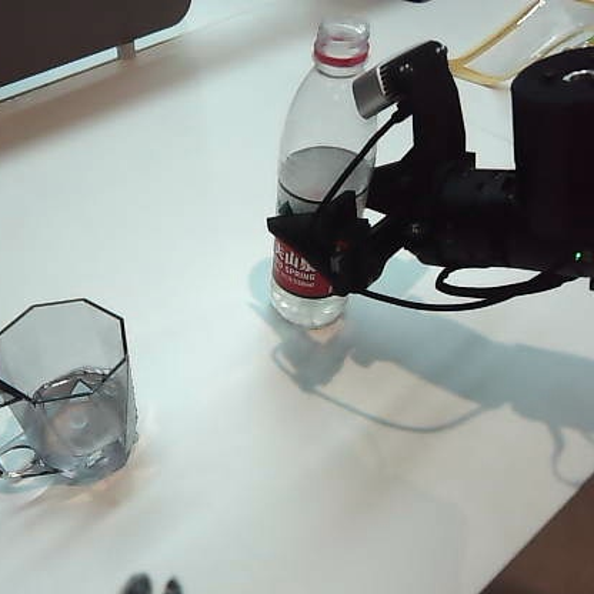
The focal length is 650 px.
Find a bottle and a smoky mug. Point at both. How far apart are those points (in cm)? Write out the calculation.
Bottle: pixel (314, 159), depth ~ 41.1 cm
Smoky mug: pixel (67, 377), depth ~ 44.8 cm
Difference across the image ~ 21.7 cm
Depth difference = 44.8 - 41.1 = 3.7 cm
Straight-line distance = sqrt(difference across the image**2 + depth difference**2) = sqrt(21.7**2 + 3.7**2) = 22.0 cm
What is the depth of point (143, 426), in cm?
46.6
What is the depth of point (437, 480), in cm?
43.3
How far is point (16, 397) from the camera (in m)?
0.358
